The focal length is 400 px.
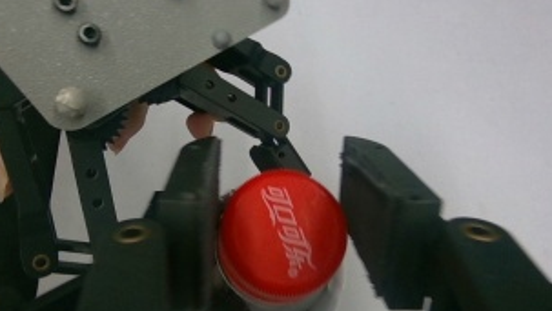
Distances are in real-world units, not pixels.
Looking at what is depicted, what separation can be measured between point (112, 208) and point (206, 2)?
0.074 m

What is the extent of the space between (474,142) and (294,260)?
0.283 metres

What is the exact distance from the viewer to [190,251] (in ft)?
0.250

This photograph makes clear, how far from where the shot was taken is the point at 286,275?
0.088 metres

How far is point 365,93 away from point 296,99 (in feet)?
0.191

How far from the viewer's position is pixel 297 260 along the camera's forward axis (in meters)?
0.089

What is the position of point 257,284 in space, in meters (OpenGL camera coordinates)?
(-0.004, -0.028, -0.087)

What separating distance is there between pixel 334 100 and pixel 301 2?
0.106 m

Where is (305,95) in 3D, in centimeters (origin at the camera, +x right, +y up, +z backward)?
(2.3, 5.0, -32.7)

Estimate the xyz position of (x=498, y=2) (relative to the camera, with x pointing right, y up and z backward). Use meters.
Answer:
(0.209, 0.145, -0.384)

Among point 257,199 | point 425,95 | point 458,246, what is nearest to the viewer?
point 458,246

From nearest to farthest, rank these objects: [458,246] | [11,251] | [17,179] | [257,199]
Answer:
1. [458,246]
2. [257,199]
3. [17,179]
4. [11,251]

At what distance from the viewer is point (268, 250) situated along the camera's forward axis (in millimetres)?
89

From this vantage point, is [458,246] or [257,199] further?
[257,199]

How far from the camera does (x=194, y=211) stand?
7.4 centimetres

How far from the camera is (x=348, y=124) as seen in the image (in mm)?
321

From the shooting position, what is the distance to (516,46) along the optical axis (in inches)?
14.41

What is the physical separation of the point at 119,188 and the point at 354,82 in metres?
0.206

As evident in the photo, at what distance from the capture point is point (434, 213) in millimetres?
76

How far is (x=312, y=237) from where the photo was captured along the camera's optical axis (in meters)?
0.091

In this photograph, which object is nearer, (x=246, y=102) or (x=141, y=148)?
(x=246, y=102)

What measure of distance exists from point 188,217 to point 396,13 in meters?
0.351

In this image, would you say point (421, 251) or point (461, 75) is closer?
point (421, 251)
